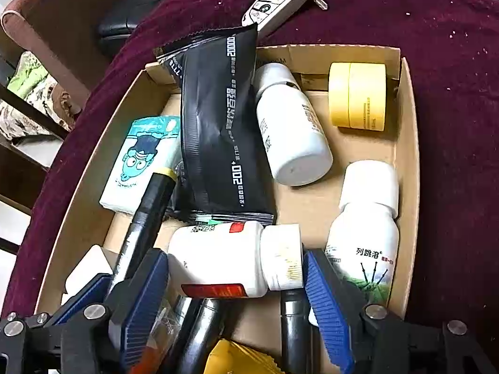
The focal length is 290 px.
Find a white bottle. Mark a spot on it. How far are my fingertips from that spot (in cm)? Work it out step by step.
Where the fingertips would meet: at (236, 262), depth ≈ 12.9 cm
White bottle: at (225, 260), depth ≈ 11.7 cm
Forward = object depth - fingertip depth = 11.7 - 12.9 = -1.2 cm
Right of the fingertips ≈ -0.4 cm
Down from the fingertips ≈ -0.4 cm
Distance = √(forward² + right² + down²) = √((-1.2)² + (-0.4)² + (-0.4)²) = 1.3 cm
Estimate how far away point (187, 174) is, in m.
0.162
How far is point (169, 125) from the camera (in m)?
0.202
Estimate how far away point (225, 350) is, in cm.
12.0
